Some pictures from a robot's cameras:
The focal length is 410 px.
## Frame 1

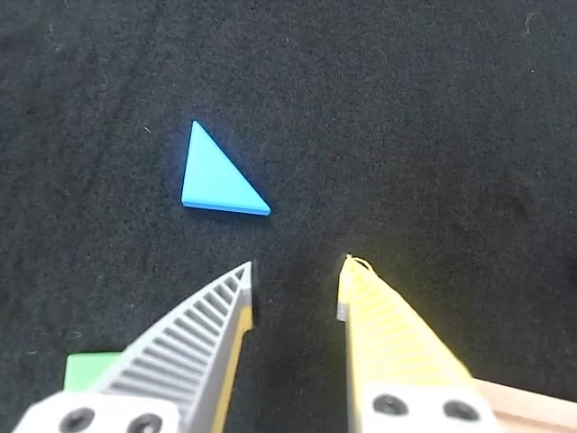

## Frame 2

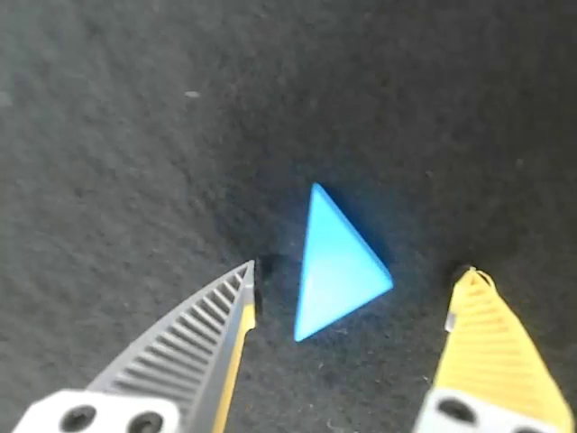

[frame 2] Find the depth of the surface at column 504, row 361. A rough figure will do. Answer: 85 millimeters.
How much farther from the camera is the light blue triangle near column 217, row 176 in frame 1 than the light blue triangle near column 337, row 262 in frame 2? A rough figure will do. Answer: 47 millimeters.
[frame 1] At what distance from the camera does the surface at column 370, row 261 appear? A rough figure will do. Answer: 167 millimeters.
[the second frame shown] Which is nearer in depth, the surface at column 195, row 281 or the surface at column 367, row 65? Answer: The surface at column 367, row 65.
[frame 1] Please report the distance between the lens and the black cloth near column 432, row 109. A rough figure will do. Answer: 188 millimeters.
